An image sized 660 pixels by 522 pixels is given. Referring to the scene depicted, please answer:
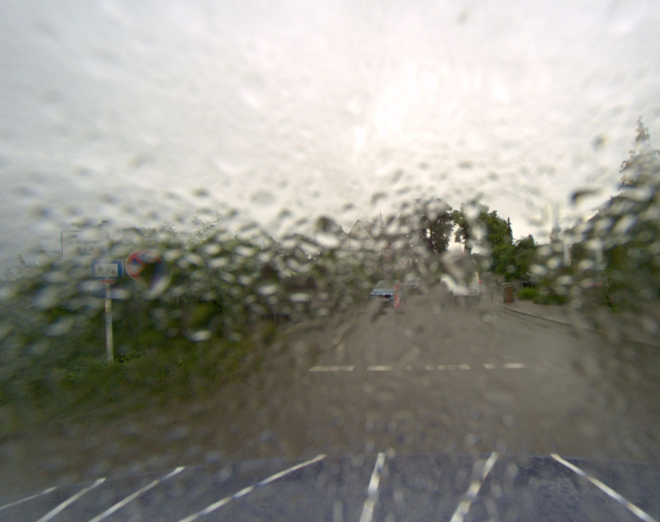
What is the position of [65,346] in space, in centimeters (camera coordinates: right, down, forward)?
(-408, 138, 600)

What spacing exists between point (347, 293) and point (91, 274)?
12178mm

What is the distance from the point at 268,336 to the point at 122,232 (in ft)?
258

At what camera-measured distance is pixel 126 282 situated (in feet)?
20.6

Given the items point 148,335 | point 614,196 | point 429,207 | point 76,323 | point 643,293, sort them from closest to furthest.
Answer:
point 76,323, point 148,335, point 643,293, point 614,196, point 429,207

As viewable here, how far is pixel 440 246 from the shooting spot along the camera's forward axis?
7267 centimetres

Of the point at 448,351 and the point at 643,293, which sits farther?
the point at 643,293

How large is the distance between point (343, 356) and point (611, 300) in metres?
10.8

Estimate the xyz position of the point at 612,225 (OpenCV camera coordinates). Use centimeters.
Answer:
(1520, -196, 1604)

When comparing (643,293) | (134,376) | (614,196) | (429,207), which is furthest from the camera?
(429,207)

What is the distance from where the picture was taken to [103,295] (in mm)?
6004

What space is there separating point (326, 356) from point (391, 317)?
6916 mm

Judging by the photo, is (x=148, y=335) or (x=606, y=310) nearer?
(x=148, y=335)

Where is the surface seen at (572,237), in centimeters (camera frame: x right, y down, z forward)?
(2110, -207, 2634)

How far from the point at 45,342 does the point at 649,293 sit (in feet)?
53.8

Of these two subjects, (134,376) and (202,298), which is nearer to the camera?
(134,376)

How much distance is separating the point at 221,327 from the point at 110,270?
2.16m

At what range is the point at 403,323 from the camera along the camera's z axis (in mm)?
11656

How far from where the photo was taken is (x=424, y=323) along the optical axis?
447 inches

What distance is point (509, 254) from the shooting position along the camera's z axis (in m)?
33.9

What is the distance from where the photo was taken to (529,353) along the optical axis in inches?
247

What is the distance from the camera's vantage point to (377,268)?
29.2 m

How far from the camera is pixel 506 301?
17.1 meters
